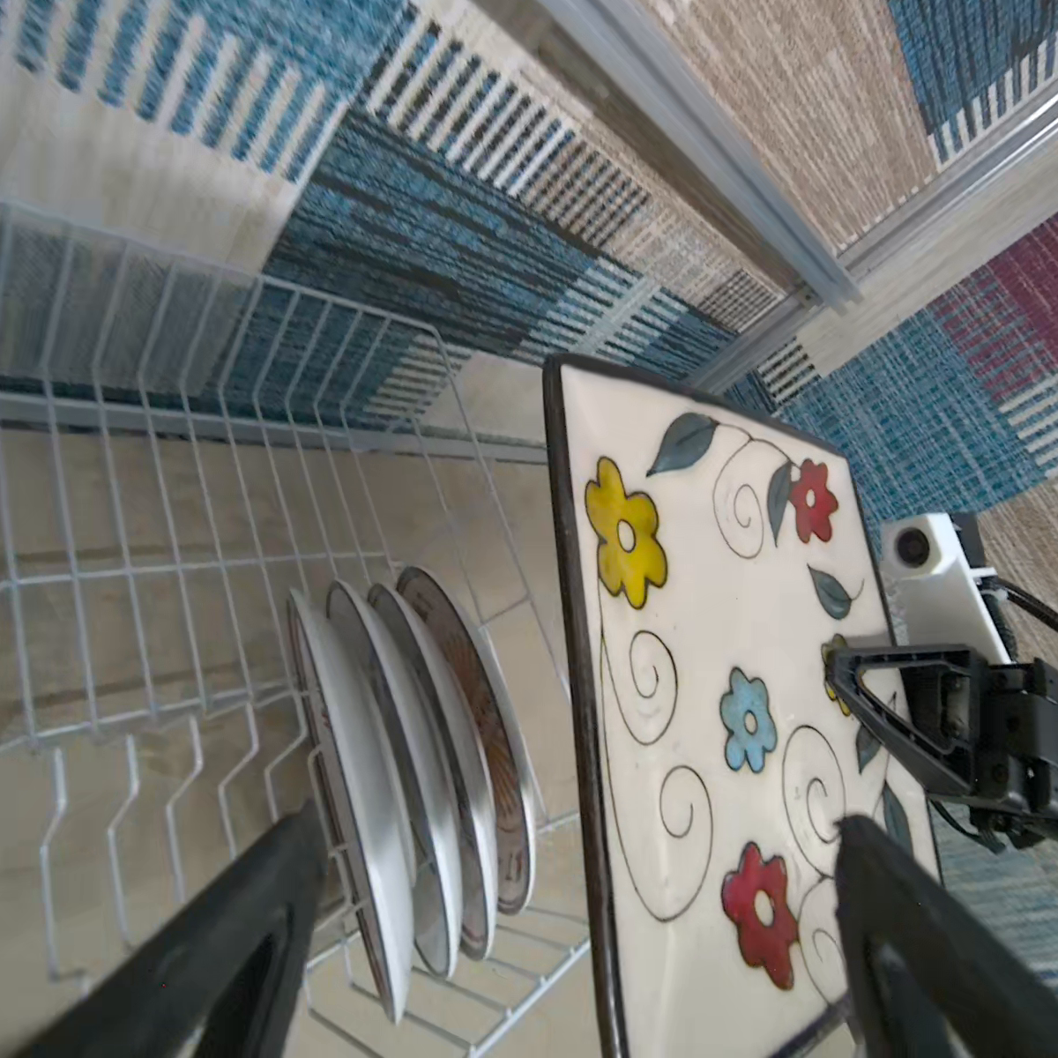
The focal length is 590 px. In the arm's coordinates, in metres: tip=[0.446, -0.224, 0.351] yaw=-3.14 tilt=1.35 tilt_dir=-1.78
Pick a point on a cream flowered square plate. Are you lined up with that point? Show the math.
Cream flowered square plate: pixel (712, 541)
Going straight down, the gripper lands at: (62, 1056)
Gap right in the image ≈ 0.094 m
Gap up in the image ≈ 0.133 m
Image right, in the arm's axes = (cos(yaw), sin(yaw)) = (cos(-3.14), sin(-3.14)) = (-1.000, -0.002)
Image up, in the arm's axes = (-sin(yaw), cos(yaw)) = (0.002, -1.000)
Move = gap right · image right + gap up · image up = 0.094 · (-1.000, -0.002) + 0.133 · (0.002, -1.000) = (-0.094, -0.133) m
New position = tip + move = (0.446, -0.224) + (-0.094, -0.133) = (0.352, -0.357) m
Distance to move = √((-0.094)² + (-0.133)²) = 0.163 m
Lined up (within 0.02 m)? 0.163 ≥ 0.02, so no
